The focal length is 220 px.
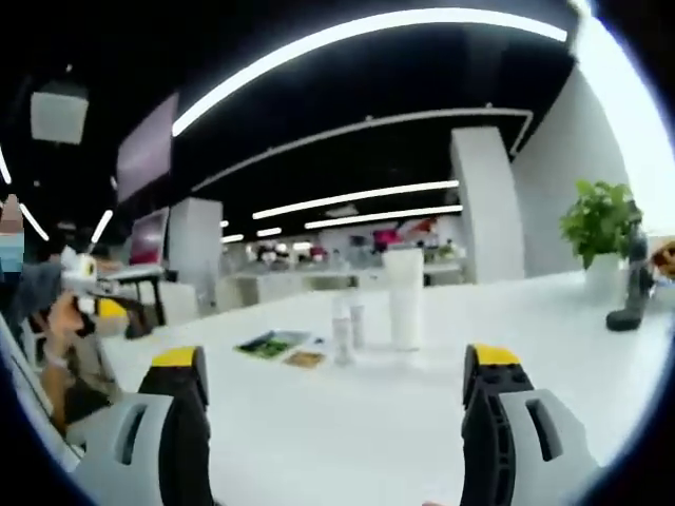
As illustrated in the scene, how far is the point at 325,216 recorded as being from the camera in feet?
18.000

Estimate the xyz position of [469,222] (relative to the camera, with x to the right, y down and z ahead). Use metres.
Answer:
(1.695, -0.365, 2.447)

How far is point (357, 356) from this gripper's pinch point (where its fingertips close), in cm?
29.6

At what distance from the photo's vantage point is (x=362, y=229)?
5.455m

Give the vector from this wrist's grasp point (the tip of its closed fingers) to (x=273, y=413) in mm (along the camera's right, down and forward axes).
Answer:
(-87, 143, 86)

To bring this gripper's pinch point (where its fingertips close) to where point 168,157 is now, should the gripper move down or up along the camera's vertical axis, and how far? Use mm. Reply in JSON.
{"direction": "up", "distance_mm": 395}

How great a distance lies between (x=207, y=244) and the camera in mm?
4015

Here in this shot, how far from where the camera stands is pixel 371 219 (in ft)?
17.516

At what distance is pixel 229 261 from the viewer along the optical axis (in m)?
4.119

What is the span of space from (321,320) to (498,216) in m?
2.594

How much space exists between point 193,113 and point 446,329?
108.68 inches

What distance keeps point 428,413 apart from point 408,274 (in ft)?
0.642

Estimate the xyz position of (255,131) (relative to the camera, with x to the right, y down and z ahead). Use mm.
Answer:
(-1158, -1760, 2781)

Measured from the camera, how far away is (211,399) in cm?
22.7

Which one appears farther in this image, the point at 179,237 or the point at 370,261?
the point at 370,261

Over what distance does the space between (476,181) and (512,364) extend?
9.588 feet

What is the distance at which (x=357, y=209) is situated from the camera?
5.393 meters

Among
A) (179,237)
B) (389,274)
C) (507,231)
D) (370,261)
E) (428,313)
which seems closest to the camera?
(389,274)

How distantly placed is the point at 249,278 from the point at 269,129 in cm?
232.9

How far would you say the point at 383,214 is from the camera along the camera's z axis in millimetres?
5204

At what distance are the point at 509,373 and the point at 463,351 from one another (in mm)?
340

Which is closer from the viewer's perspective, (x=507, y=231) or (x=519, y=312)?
(x=519, y=312)

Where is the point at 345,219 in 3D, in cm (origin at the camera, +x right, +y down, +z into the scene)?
(24.6, -78.3, 542.4)

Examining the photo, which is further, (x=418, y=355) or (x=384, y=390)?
(x=418, y=355)

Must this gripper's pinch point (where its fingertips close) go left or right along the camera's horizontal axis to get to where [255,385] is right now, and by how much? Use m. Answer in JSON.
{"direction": "left", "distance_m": 0.132}

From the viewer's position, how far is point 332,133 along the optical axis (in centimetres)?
277.7

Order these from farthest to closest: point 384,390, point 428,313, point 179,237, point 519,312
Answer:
point 179,237 → point 428,313 → point 519,312 → point 384,390
